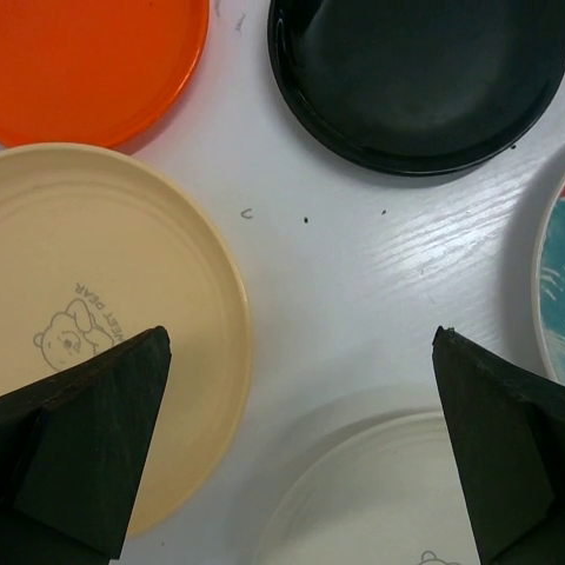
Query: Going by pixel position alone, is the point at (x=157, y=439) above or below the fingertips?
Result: below
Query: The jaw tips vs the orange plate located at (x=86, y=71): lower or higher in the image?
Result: lower
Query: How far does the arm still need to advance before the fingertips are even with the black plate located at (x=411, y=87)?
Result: 149mm
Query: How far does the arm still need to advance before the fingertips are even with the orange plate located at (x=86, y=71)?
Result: 169mm
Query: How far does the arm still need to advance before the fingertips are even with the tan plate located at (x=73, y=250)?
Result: 92mm
